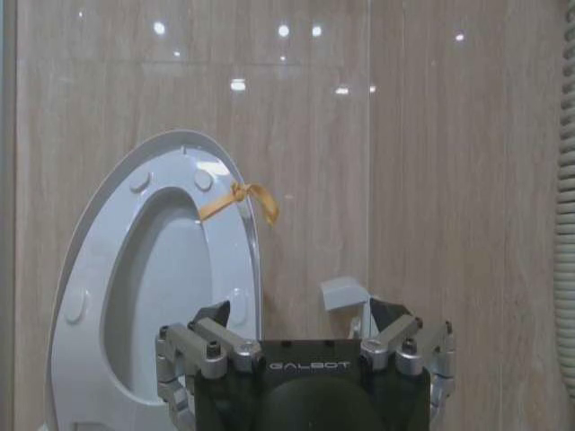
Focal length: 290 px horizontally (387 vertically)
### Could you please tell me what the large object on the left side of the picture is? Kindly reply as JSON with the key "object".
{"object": "toilet seat"}

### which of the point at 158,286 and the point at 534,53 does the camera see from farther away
the point at 158,286

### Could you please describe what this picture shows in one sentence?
A robot gripper marked GALBOT is in front of a raised white toilet seat with a yellow ribbon tied to it, against a beige, wood-grain-patterned wall.

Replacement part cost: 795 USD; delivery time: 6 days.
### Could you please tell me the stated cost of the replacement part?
795 USD

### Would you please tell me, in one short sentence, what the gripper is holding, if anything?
The gripper does not appear to be holding anything.

